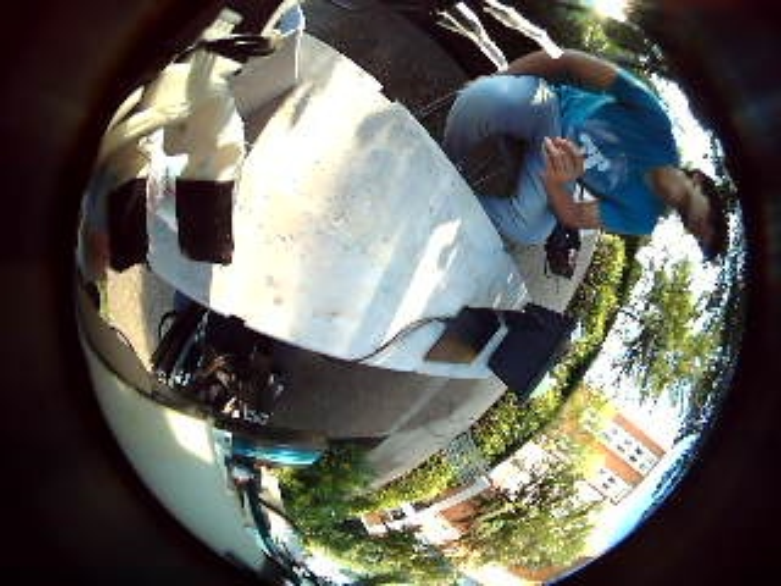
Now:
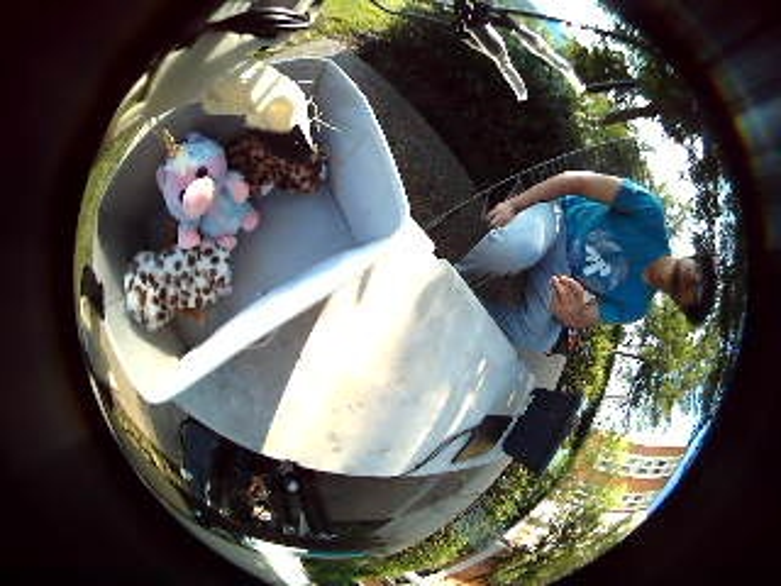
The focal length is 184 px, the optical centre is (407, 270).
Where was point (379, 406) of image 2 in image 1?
[318, 247]
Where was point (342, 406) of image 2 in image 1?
[275, 237]
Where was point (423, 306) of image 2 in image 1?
[365, 133]
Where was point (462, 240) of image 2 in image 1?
hidden
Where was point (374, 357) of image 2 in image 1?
[307, 181]
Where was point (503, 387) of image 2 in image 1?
[485, 277]
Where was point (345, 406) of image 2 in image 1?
[278, 238]
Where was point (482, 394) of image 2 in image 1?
[455, 274]
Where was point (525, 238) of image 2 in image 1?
[496, 87]
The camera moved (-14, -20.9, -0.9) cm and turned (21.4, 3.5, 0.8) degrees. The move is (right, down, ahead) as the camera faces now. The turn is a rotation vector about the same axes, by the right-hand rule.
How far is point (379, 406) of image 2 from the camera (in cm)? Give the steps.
Same point in image 1: (318, 247)
Lens distortion: too large to triangulate
Depth by eye ~ 32.9 cm
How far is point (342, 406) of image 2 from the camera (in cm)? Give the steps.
Same point in image 1: (275, 237)
Lens distortion: too large to triangulate
Depth by eye ~ 29.0 cm
